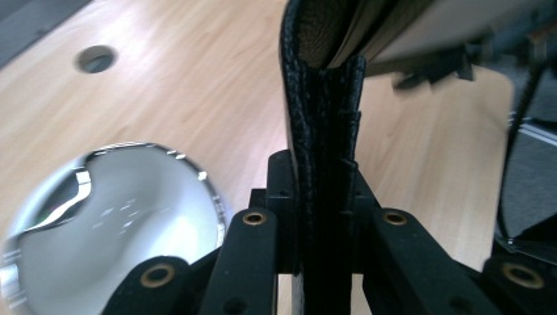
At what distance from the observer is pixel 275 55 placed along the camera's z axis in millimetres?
385

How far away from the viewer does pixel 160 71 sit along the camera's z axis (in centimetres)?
36.0

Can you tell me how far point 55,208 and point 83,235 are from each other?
6.5 centimetres

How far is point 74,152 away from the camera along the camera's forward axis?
30.4 centimetres

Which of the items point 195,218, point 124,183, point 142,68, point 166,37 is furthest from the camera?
point 166,37

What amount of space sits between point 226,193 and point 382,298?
0.240 meters

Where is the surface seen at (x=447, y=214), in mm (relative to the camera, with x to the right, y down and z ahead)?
(178, 61, 296)

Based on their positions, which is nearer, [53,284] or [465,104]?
[53,284]

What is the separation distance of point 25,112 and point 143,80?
0.133 m

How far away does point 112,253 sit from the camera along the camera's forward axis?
240mm

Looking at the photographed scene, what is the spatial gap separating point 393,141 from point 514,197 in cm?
99.7

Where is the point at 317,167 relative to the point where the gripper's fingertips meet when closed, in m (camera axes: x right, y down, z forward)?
(0.000, -0.004, -0.033)

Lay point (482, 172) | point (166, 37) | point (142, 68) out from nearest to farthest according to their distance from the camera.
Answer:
point (482, 172) < point (142, 68) < point (166, 37)

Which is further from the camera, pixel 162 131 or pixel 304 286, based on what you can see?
pixel 162 131

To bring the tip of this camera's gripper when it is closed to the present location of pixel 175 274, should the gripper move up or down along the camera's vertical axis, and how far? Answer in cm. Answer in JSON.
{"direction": "down", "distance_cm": 1.8}

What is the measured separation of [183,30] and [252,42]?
9.9 centimetres

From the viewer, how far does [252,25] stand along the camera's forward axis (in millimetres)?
409

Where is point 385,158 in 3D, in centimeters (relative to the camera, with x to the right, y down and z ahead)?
(12.3, 0.1, 32.2)

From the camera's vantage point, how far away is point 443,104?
1.182ft

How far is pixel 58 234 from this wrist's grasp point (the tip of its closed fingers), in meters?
0.155

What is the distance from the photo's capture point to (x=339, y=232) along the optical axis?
7.6 cm

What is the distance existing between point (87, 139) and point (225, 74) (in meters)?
0.176

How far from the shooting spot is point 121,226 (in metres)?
0.247

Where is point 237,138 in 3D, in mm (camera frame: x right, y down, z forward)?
(-46, -21, 324)

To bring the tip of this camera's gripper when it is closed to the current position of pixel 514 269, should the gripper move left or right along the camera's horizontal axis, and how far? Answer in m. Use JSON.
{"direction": "right", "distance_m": 0.038}

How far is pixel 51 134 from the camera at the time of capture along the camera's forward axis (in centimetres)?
31.2

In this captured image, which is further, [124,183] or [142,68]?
[142,68]
